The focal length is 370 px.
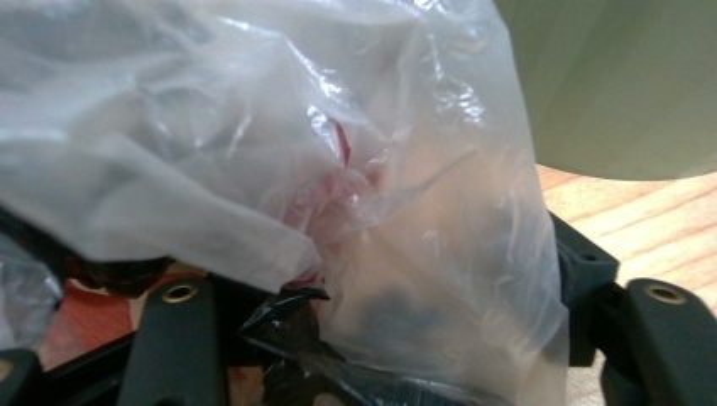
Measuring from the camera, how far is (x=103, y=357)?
0.216ft
